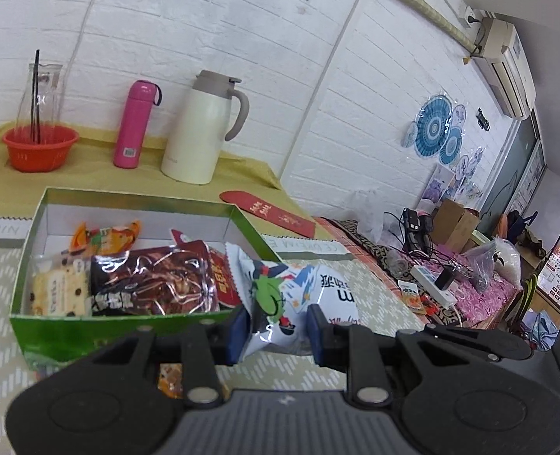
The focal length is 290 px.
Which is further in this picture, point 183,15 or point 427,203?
point 427,203

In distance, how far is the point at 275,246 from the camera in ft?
1.71

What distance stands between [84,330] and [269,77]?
0.75 meters

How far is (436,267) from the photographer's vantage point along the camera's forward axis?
1.04 m

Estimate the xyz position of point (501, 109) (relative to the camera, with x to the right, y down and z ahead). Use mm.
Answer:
(1480, -823, 1408)

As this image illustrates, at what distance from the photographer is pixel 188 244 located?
28.7cm

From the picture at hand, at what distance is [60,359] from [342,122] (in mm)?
962

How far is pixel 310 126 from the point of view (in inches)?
34.30

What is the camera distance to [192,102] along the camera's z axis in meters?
0.58

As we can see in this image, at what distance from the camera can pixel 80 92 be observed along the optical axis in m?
0.51

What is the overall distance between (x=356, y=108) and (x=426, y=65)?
427 millimetres

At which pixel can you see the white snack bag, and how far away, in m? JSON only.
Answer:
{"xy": [300, 293], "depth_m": 0.159}

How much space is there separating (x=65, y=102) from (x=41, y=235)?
449 mm

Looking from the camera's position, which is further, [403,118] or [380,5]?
[403,118]

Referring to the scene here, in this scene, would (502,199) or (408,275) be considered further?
(502,199)

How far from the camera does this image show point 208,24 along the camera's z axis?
0.57 m

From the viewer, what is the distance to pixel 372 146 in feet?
3.41

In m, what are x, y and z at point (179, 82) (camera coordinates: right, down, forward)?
(-0.249, -0.359, 0.622)
